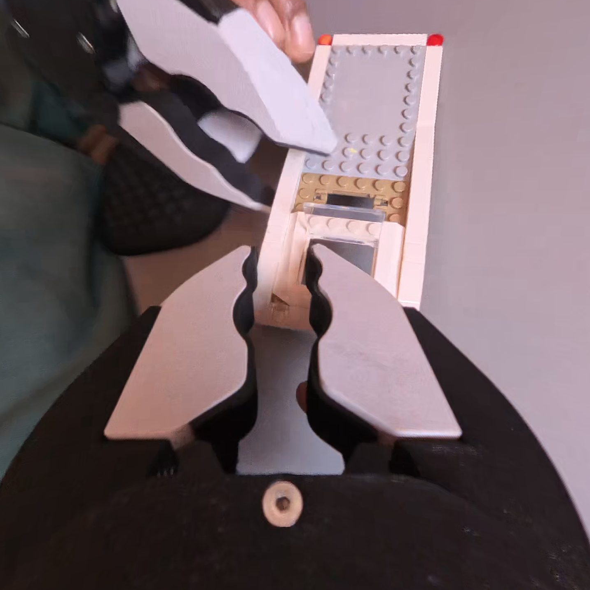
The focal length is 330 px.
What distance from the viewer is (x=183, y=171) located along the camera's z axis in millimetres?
163

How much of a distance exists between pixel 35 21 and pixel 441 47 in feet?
0.593

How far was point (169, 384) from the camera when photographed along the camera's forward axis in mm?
73

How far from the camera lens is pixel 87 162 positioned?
1.102ft

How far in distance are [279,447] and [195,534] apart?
0.573 feet

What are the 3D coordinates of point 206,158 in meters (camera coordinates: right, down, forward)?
(-0.042, -0.065, 0.151)

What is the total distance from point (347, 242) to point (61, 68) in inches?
5.91

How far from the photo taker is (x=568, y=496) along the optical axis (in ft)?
0.191

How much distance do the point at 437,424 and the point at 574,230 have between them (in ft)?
0.407

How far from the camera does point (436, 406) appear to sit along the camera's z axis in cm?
7.1

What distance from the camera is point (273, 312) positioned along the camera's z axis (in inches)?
5.35

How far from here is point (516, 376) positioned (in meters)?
0.148

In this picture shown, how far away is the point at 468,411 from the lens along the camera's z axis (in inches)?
2.76

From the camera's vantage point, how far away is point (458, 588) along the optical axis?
0.149ft

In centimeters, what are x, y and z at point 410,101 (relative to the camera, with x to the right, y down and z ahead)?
(5.4, -9.1, 15.1)

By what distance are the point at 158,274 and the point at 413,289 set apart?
0.240 meters

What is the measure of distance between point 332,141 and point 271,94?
29 mm

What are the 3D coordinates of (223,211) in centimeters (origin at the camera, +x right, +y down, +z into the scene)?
(-5.5, -6.6, 25.0)
